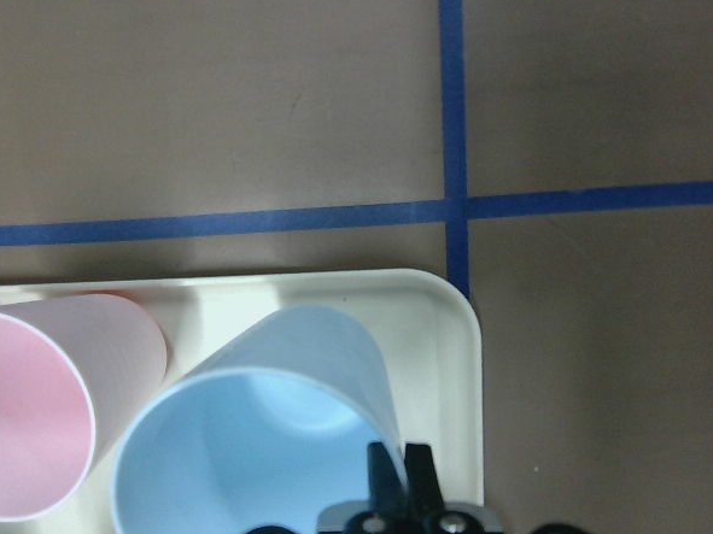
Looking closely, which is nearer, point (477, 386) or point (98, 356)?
point (98, 356)

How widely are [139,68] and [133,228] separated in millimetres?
72

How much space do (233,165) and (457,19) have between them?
0.382 ft

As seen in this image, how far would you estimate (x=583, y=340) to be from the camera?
10.01 inches

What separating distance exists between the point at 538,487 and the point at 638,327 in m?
0.09

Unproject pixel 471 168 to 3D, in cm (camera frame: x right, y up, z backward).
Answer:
(5.1, 4.4, -24.7)

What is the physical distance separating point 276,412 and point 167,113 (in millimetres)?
142

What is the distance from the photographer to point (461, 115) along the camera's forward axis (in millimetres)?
244

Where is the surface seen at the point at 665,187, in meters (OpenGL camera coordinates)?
(0.134, 0.035, -0.242)

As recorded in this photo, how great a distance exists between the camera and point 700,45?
232 millimetres

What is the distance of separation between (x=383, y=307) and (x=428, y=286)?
0.02 metres

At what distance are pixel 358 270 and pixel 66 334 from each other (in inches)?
4.68

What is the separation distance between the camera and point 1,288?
0.886 feet

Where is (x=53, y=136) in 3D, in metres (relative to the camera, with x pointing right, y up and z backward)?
(-0.140, 0.060, -0.261)

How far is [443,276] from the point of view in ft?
0.84

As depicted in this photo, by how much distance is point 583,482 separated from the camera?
26.4cm

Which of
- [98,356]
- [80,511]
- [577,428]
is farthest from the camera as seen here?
[80,511]

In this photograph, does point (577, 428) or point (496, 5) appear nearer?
point (496, 5)

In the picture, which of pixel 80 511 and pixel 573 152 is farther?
pixel 80 511

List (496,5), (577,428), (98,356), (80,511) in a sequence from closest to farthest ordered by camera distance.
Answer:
(98,356) < (496,5) < (577,428) < (80,511)

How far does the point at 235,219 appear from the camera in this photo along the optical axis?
0.26m

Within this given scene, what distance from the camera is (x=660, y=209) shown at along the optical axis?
243 millimetres

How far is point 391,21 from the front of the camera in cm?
24.1
